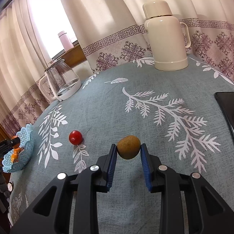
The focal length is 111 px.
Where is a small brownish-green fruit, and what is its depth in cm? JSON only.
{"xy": [128, 146], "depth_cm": 11.1}
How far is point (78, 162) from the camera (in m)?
0.173
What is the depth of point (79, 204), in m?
0.040
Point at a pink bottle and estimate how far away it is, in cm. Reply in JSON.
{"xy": [64, 40], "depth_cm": 48.8}
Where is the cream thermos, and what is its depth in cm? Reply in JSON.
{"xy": [165, 36], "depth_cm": 24.5}
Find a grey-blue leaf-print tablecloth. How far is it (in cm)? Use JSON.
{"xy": [111, 107], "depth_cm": 25.9}
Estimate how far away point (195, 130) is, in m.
0.143
